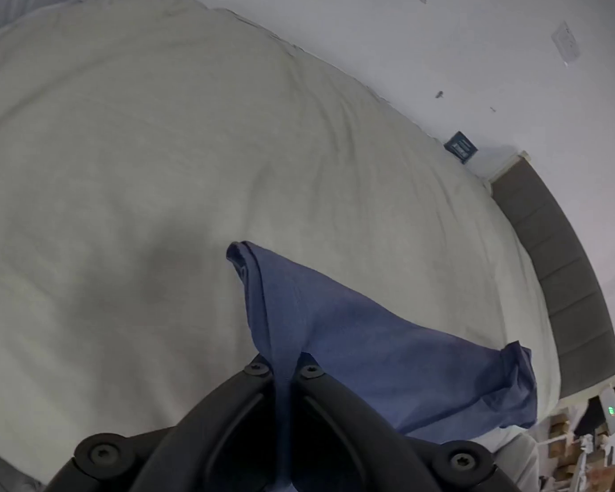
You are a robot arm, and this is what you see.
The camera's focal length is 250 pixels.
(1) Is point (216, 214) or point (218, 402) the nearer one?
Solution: Point (218, 402)
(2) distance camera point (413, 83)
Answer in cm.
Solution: 90.6 centimetres
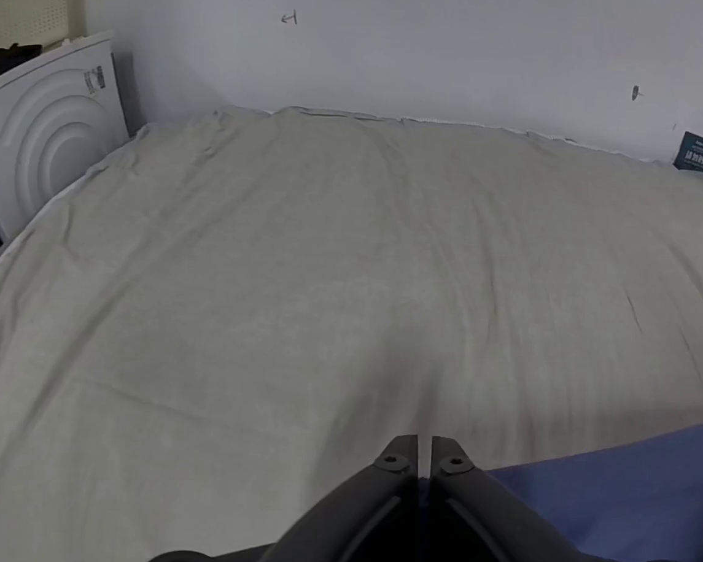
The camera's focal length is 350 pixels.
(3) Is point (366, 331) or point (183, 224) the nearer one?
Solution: Point (366, 331)
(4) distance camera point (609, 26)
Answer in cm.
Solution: 56.7 centimetres
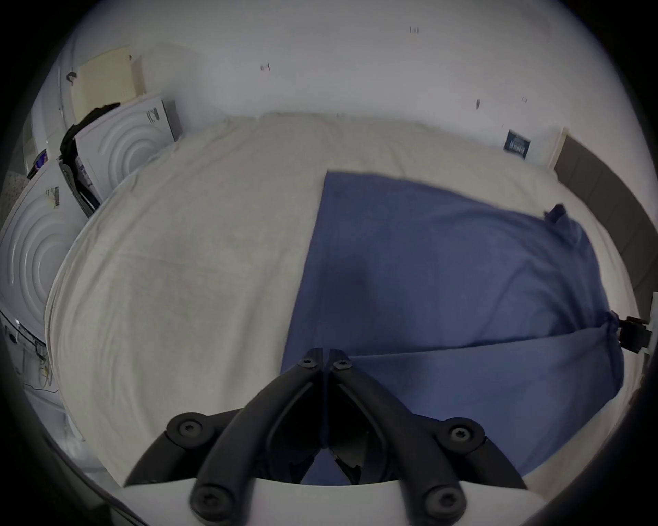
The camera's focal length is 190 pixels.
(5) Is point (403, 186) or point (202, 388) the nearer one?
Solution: Point (202, 388)
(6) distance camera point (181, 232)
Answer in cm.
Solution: 20.6 centimetres
